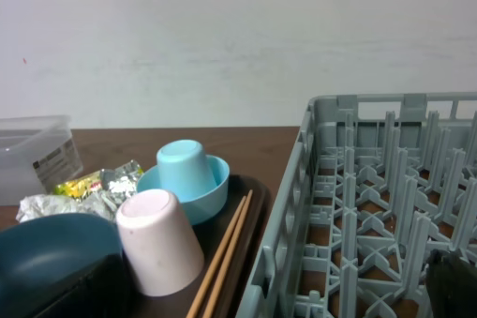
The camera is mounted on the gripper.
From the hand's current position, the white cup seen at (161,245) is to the left.
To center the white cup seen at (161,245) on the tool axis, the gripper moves 9.6 centimetres to the left and 10.2 centimetres down.
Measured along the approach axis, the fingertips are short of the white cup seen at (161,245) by 14.2 centimetres.
